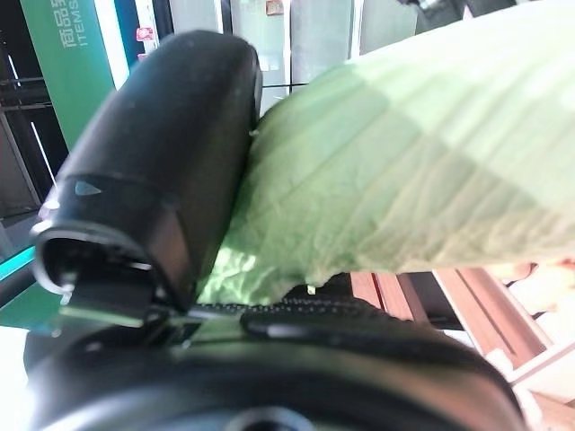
Operator: distance camera the spot at x=350, y=180
[centimetres]
Robot: 7.6
